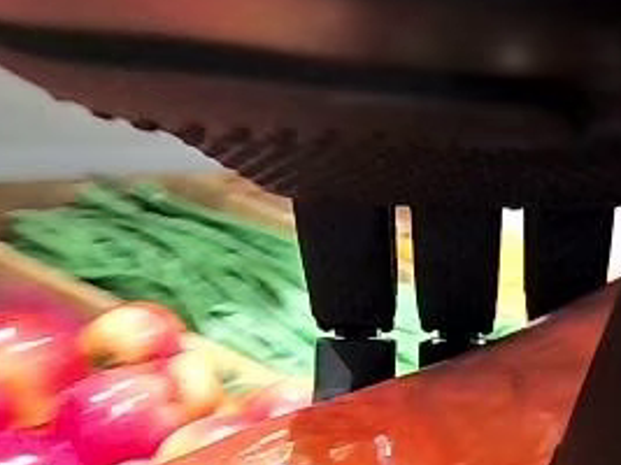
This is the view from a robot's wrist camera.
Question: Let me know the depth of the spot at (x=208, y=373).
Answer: about 51.6cm

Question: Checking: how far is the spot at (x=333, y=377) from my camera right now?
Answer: about 13.8cm

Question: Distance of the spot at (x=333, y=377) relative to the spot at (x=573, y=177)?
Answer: about 7.6cm

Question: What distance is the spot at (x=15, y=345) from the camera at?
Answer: about 52.8cm

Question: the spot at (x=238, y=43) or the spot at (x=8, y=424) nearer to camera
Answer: the spot at (x=238, y=43)

